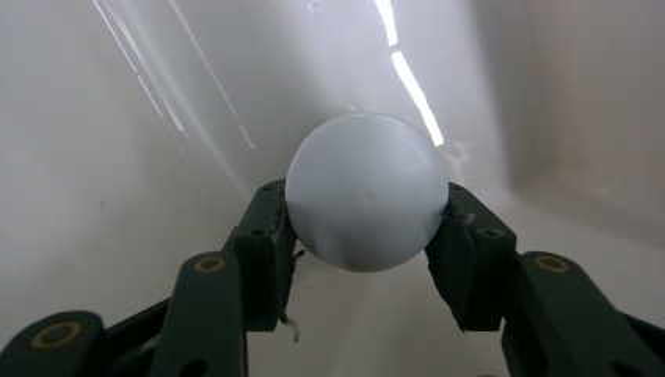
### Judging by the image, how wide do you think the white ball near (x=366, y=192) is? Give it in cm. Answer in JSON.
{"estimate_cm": 4.2}

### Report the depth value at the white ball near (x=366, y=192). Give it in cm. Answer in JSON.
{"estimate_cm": 8.6}

